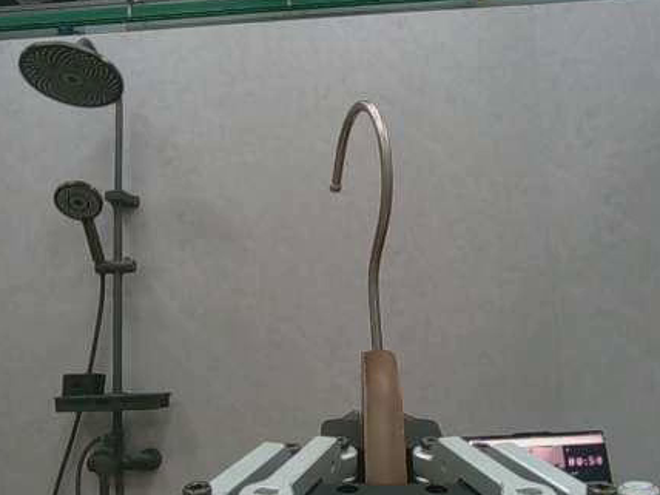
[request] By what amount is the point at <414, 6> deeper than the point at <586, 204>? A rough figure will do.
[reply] 2.0 m
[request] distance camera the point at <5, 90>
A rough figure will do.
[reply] 1.9 m
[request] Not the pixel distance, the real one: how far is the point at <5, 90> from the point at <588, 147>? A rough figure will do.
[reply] 1.7 m
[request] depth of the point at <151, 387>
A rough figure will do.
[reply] 1.7 m
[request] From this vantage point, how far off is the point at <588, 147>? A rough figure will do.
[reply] 1.7 m
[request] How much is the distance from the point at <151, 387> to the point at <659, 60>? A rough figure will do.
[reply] 1.7 m
